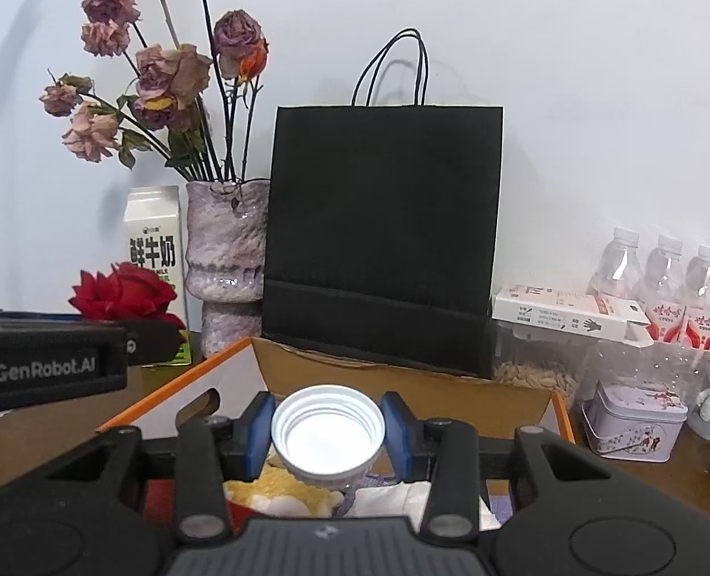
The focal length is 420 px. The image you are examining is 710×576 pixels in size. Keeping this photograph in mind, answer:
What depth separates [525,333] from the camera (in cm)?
38.7

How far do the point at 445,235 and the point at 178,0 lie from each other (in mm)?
616

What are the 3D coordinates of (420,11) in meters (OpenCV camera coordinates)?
(0.090, -0.359, 0.458)

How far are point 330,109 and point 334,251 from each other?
6.10 inches

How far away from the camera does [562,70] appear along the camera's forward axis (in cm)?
42.0

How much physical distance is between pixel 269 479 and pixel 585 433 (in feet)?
1.14

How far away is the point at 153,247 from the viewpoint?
18.88 inches

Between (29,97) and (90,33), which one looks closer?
(90,33)

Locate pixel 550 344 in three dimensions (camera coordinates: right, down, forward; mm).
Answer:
(198, 56, 393)

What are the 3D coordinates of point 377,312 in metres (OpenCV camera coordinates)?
(0.024, 0.026, 0.444)

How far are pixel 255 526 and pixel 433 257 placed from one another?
0.37m

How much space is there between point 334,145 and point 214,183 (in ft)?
0.49

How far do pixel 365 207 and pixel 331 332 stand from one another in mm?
143

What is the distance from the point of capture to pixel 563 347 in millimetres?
387

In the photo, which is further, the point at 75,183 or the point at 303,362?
the point at 75,183

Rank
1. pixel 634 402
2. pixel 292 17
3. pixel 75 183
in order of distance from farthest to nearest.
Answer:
pixel 75 183, pixel 292 17, pixel 634 402

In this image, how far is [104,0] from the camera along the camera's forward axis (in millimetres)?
301

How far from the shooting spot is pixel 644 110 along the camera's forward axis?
394 millimetres

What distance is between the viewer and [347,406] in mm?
131

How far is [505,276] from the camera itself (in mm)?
503

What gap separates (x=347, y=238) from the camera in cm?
44.4

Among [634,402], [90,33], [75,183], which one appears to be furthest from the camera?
[75,183]
